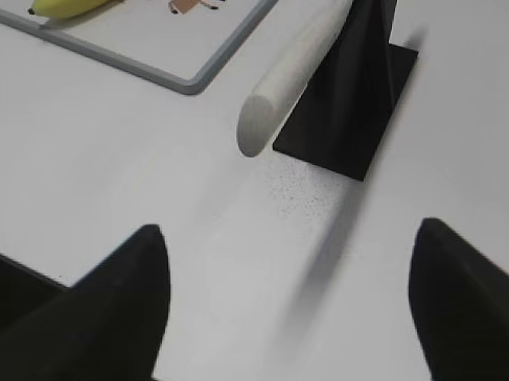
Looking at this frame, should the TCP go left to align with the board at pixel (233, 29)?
yes
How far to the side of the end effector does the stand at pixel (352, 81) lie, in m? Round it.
0.05 m to the right
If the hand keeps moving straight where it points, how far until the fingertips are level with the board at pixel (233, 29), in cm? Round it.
roughly 40 cm
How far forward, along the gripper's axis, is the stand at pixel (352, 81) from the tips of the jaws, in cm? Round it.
roughly 26 cm
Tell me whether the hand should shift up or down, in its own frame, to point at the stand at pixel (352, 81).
down
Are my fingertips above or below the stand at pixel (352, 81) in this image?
below
